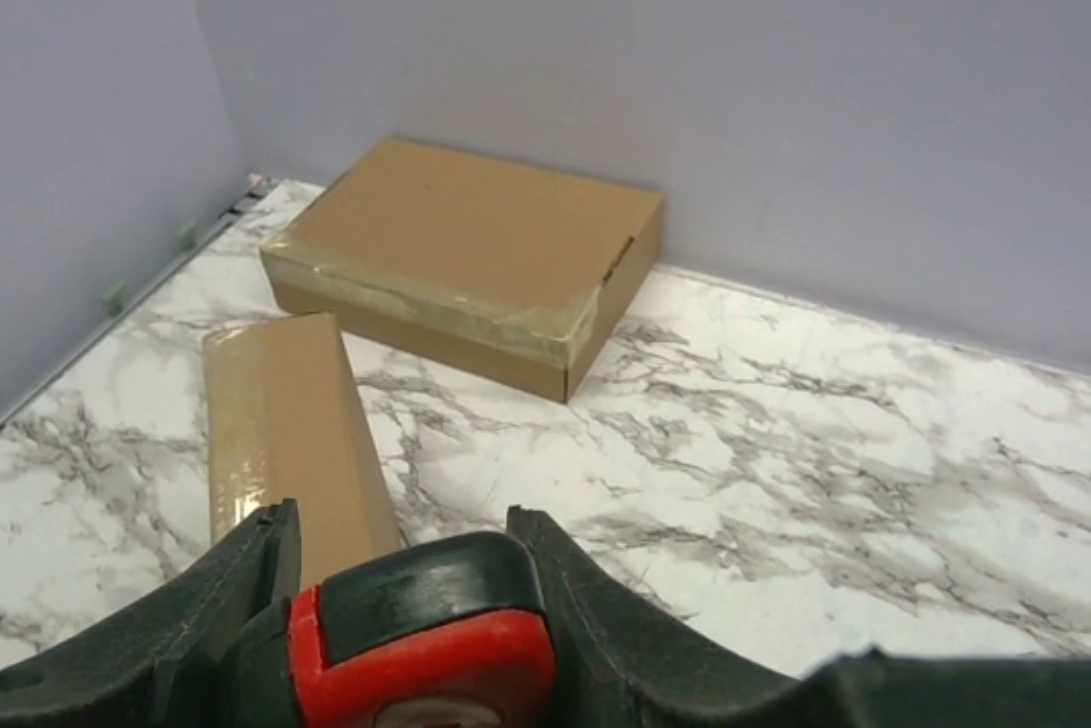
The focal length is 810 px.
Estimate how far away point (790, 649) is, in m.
0.436
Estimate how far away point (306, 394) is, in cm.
34.6
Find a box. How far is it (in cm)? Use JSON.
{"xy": [491, 267], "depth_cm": 58.1}
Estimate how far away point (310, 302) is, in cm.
64.1
